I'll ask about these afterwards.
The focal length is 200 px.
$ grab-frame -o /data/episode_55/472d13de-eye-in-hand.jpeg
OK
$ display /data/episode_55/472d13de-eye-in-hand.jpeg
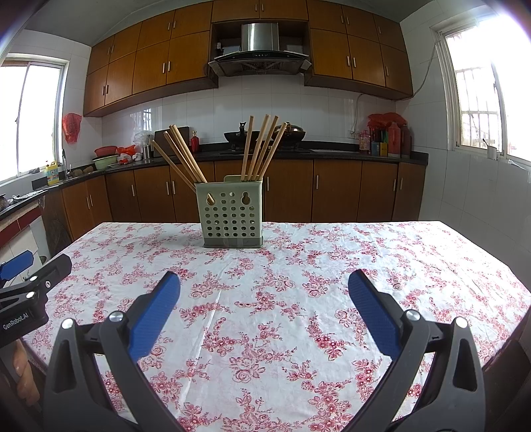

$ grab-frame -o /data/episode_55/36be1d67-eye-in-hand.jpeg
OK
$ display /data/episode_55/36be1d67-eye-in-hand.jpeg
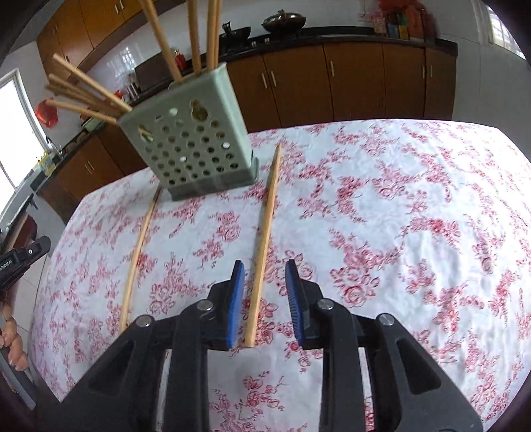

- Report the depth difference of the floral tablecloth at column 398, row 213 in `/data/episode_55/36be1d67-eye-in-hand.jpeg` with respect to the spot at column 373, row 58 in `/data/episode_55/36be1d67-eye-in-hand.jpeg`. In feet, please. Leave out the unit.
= -2.3
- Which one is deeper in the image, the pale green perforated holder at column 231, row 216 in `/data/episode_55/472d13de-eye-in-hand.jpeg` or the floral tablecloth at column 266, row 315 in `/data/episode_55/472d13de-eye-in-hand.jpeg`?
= pale green perforated holder
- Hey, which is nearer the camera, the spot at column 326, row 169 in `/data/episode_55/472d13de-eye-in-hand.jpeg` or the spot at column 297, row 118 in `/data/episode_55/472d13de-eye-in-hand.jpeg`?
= spot at column 326, row 169 in `/data/episode_55/472d13de-eye-in-hand.jpeg`
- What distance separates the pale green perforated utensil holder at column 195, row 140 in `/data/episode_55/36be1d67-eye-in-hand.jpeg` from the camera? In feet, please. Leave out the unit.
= 0.6
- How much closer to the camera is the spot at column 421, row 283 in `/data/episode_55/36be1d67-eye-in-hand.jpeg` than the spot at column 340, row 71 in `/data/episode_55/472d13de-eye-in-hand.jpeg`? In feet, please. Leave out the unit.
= 4.1
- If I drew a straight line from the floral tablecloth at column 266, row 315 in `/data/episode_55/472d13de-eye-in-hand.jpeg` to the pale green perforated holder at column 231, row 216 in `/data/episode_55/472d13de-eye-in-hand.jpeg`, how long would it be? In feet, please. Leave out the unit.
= 0.7
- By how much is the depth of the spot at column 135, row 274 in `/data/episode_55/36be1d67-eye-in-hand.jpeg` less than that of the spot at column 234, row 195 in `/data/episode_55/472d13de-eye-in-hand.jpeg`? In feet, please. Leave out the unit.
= 0.6
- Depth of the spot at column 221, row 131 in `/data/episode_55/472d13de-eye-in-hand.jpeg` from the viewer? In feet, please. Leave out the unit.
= 6.2
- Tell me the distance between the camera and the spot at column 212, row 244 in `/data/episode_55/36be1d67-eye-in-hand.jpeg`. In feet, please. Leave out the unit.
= 0.7
